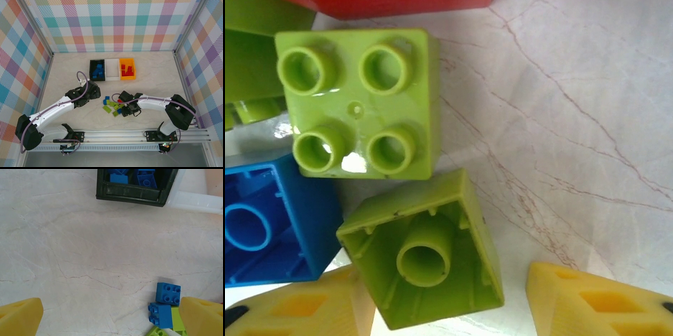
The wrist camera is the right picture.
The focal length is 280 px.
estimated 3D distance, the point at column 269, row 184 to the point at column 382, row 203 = 3 centimeters
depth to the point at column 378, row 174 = 7 centimeters
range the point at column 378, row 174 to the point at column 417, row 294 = 4 centimeters
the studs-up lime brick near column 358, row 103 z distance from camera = 6 centimeters
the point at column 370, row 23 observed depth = 7 centimeters
